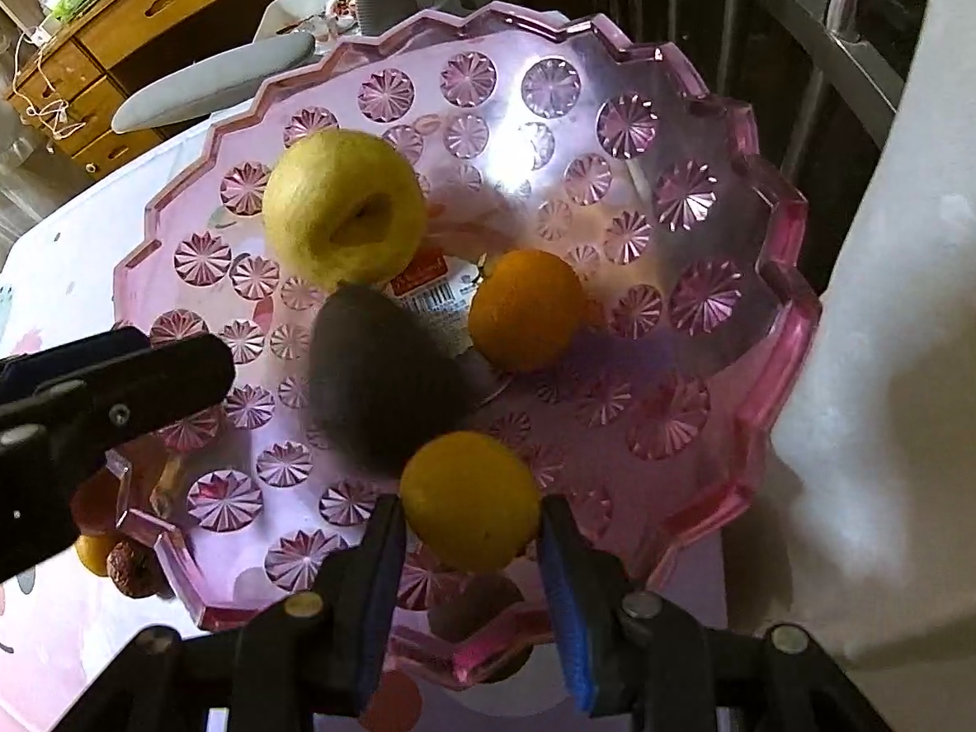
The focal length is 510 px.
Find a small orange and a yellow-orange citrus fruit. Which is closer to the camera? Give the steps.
Small orange: at (525, 309), depth ≈ 17.0 cm
Yellow-orange citrus fruit: at (468, 498), depth ≈ 10.8 cm
Comparison: 10.8 < 17.0
Answer: yellow-orange citrus fruit
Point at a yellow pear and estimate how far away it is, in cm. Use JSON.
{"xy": [345, 210], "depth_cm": 17.9}
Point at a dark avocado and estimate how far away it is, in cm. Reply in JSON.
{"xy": [380, 382], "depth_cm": 15.5}
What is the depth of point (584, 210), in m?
0.206
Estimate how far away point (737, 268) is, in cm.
14.1
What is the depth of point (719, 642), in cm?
6.8
